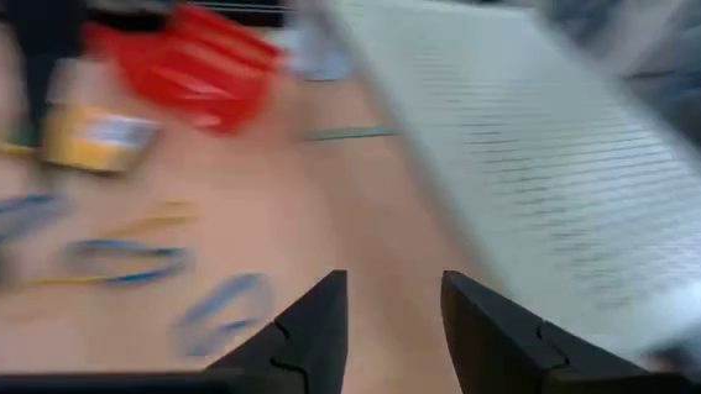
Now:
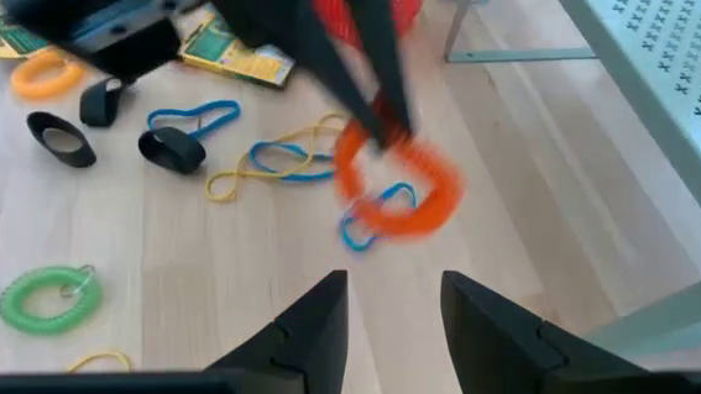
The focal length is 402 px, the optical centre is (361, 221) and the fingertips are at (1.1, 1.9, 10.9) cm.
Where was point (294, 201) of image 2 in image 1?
[124, 306]
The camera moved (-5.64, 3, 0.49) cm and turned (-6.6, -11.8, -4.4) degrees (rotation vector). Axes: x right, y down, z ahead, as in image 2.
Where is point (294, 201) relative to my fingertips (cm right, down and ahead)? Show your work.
Match in image 1: (124, 306)
Lens distortion: small
With the camera's turn undone = (124, 306) rotated by (6.6, 11.8, 4.4) degrees = (224, 240)
Parallax in x = 224 − 294 = -70 px
Pixels from centre = 224 − 361 = -137 px
Depth = (focal length × move right − pixels from centre × move ahead) / parallax = (402 × (-5.64) − (-137) × 0.49) / (-70) = (-2267.28 − (-67.13)) / (-70) = -2200.15 / (-70) = 31.4 cm
Right of the camera = (x − centre x) × depth / focal length = (294 − 361) × 31.4 / 402 = -5.2 cm
Down from the camera = (y − centre y) × depth / focal length = (201 − 221) × 31.4 / 402 = -1.6 cm
Offset = (right, down, depth) − fingertips = (-5.2, -1.6, 31.4) − (1.1, 1.9, 10.9) = (-6.3, -3.5, 20.5) cm
Would closing now pinch that exact spot? no
